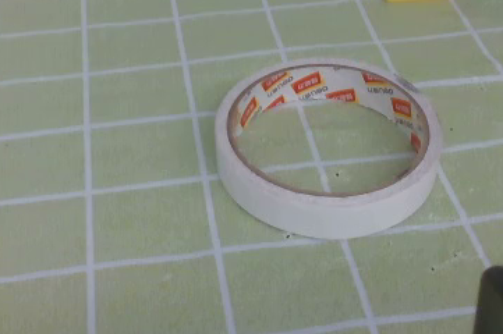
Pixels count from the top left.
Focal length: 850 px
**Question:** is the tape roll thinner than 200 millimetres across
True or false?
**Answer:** true

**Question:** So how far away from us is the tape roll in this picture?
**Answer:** The tape roll sits about 331 millimetres away.

